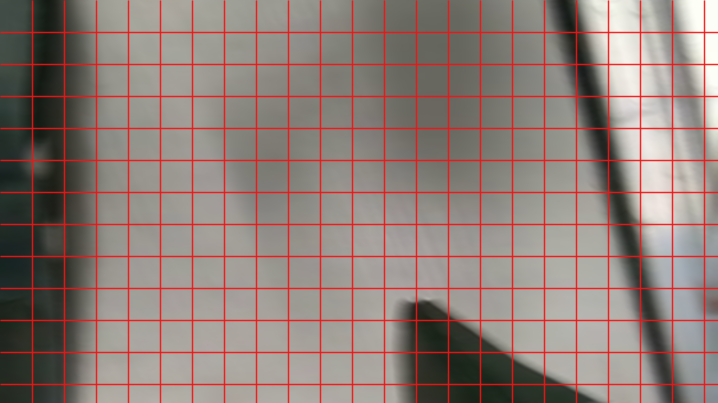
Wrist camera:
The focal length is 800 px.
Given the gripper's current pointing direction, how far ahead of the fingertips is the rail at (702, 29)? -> 6.1 cm
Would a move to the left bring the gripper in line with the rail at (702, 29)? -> No
